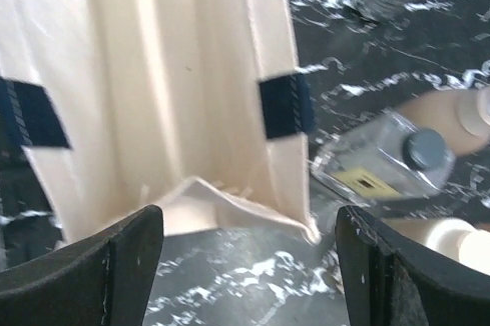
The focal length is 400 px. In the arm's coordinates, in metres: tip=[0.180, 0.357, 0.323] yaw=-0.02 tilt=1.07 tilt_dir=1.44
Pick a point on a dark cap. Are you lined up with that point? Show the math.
Dark cap: at (425, 146)
Spot straight below the gripper: (201, 231)
Error right in the image: about 0.166 m
Error up in the image: about 0.064 m
Image right, in the arm's axes = (cos(yaw), sin(yaw)) = (cos(-0.02), sin(-0.02)) = (1.000, -0.020)
Image up, in the arm's axes = (-sin(yaw), cos(yaw)) = (0.020, 1.000)
Move = error right * image right + error up * image up = 0.166 * (1.000, -0.020) + 0.064 * (0.020, 1.000) = (0.167, 0.061) m
Goal = tip + move = (0.180, 0.357) + (0.167, 0.061) = (0.347, 0.418) m
Distance to move = sqrt(0.167^2 + 0.061^2) = 0.178 m
Lined up (within 0.02 m)? 0.178 >= 0.02, so no
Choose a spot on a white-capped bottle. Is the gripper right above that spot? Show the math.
White-capped bottle: at (472, 246)
Spot straight below the gripper: (201, 231)
Error right in the image: about 0.226 m
Error up in the image: about -0.016 m
Image right, in the arm's axes = (cos(yaw), sin(yaw)) = (cos(-0.02), sin(-0.02)) = (1.000, -0.020)
Image up, in the arm's axes = (-sin(yaw), cos(yaw)) = (0.020, 1.000)
Move = error right * image right + error up * image up = 0.226 * (1.000, -0.020) + (-0.016) * (0.020, 1.000) = (0.226, -0.021) m
Goal = tip + move = (0.180, 0.357) + (0.226, -0.021) = (0.406, 0.336) m
Distance to move = sqrt(0.226^2 + (-0.021)^2) = 0.227 m
Lined up (within 0.02 m)? 0.227 >= 0.02, so no
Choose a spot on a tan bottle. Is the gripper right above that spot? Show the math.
Tan bottle: at (467, 116)
Spot straight below the gripper: (201, 231)
Error right in the image: about 0.235 m
Error up in the image: about 0.104 m
Image right, in the arm's axes = (cos(yaw), sin(yaw)) = (cos(-0.02), sin(-0.02)) = (1.000, -0.020)
Image up, in the arm's axes = (-sin(yaw), cos(yaw)) = (0.020, 1.000)
Move = error right * image right + error up * image up = 0.235 * (1.000, -0.020) + 0.104 * (0.020, 1.000) = (0.237, 0.099) m
Goal = tip + move = (0.180, 0.357) + (0.237, 0.099) = (0.417, 0.456) m
Distance to move = sqrt(0.237^2 + 0.099^2) = 0.257 m
Lined up (within 0.02 m)? 0.257 >= 0.02, so no
